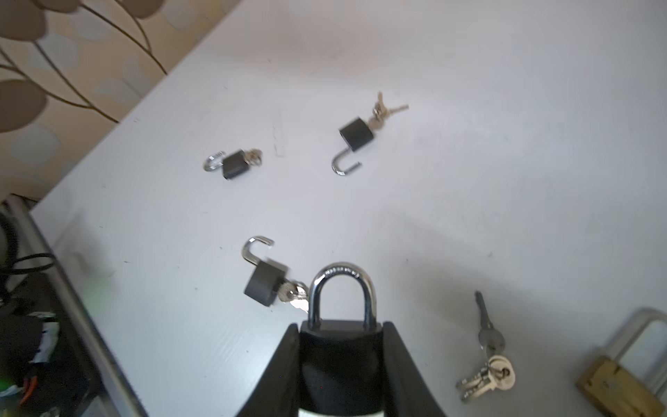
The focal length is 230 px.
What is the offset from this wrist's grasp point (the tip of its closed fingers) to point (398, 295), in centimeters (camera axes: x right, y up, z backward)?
(4.8, -2.2, -10.1)

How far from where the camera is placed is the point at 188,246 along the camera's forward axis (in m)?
0.267

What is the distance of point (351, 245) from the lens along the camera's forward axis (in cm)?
22.3

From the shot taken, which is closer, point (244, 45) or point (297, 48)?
point (297, 48)

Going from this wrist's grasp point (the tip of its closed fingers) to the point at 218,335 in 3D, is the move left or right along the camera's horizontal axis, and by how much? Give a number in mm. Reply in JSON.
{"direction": "left", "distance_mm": 114}

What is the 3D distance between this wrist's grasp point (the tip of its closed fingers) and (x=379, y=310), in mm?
110

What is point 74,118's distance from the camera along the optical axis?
0.421 m

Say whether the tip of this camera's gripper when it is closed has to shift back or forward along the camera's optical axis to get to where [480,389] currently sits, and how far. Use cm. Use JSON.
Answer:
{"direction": "forward", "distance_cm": 6.5}

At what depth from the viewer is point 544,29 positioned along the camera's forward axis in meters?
0.282

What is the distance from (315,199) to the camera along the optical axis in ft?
0.833

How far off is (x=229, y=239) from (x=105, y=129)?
16.99 inches

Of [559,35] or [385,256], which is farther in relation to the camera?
[559,35]

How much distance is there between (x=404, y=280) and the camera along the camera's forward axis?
200 mm

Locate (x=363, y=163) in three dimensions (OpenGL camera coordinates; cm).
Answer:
(2.4, 4.1, -26.0)

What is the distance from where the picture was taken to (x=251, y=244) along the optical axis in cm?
24.9

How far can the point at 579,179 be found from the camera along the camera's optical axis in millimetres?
202

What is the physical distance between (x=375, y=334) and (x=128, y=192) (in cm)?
40.5

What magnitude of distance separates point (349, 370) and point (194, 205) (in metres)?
0.287

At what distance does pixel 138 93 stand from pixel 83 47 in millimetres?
92

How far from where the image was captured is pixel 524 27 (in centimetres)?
29.0

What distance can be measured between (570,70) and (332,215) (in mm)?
292

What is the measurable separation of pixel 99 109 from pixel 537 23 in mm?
719

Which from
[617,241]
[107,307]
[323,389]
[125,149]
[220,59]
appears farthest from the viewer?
[220,59]

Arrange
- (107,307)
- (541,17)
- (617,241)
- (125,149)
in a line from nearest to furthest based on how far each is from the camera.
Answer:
(617,241) → (107,307) → (541,17) → (125,149)

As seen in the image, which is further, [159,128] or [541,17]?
[159,128]

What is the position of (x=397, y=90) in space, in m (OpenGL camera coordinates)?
(0.069, 0.132, -0.294)

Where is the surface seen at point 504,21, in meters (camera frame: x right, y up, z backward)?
(0.210, 0.220, -0.303)
